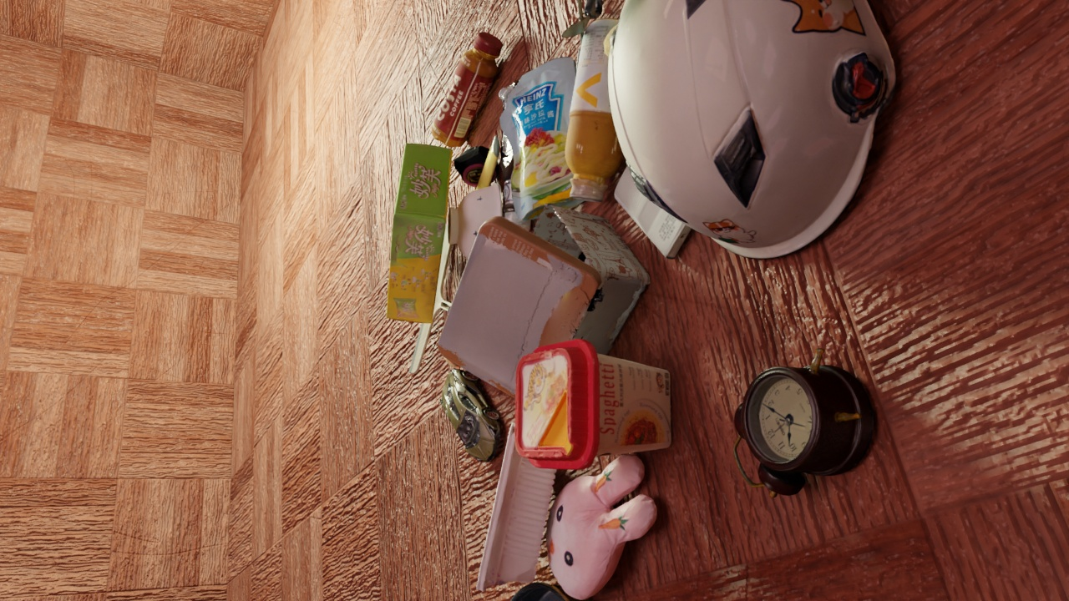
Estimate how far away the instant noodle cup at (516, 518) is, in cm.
83.3
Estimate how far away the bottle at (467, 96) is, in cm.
115.6
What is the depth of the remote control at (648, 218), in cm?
77.0
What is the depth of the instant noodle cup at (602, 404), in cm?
72.7
